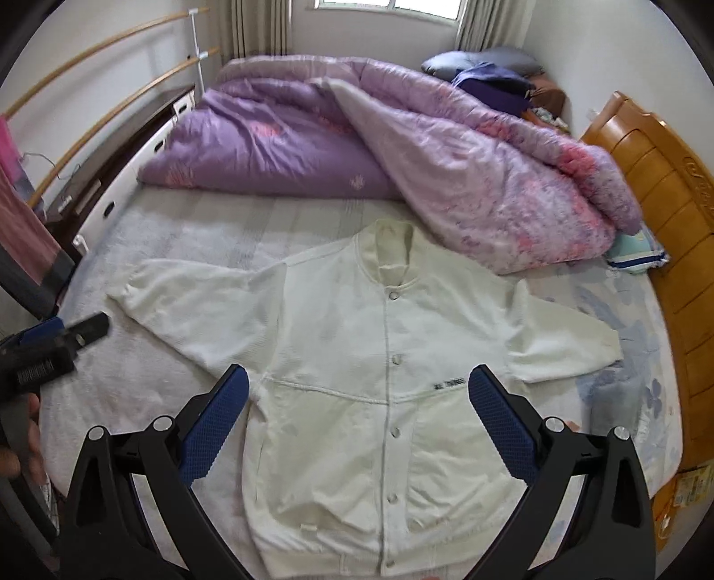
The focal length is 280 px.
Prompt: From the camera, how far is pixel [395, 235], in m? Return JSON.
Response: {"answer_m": 0.635}

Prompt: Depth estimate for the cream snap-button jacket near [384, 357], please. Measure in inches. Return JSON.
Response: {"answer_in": 19.3}

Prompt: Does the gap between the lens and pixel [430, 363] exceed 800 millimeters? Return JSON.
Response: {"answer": false}

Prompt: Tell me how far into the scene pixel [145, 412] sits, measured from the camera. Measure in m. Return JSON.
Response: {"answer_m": 0.374}

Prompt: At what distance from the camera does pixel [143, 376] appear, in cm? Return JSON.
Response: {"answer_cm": 40.4}

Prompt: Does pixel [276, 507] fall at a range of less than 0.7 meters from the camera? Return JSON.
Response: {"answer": true}

